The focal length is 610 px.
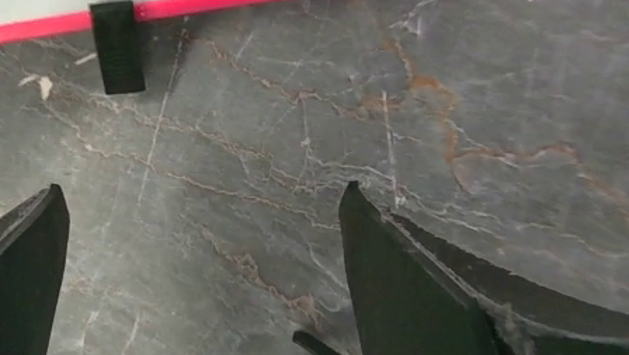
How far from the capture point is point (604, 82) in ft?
0.700

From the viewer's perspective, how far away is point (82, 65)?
0.653 ft

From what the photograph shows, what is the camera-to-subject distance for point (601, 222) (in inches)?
8.43

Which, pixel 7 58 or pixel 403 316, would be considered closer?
pixel 403 316

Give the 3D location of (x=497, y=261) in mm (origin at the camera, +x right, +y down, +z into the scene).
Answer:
(58, 27, 212)

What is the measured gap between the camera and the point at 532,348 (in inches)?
2.63

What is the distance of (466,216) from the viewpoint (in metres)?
0.211

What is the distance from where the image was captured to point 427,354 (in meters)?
0.097

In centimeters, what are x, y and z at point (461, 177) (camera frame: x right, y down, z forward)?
(4.7, 0.0, 21.0)

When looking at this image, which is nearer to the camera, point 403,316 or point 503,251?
point 403,316

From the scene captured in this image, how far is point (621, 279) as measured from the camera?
215 millimetres

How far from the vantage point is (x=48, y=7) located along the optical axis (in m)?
0.167

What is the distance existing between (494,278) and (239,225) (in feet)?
0.393

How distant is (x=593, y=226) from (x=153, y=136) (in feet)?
0.480

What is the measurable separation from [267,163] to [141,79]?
0.051m

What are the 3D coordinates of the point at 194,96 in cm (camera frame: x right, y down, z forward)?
(-4.1, -2.8, 20.3)

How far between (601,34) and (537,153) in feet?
0.146

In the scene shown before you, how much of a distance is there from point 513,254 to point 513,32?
7.3cm

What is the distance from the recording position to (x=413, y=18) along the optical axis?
20.8 centimetres

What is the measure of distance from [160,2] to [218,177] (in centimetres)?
6.2

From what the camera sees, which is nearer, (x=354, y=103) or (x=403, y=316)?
(x=403, y=316)
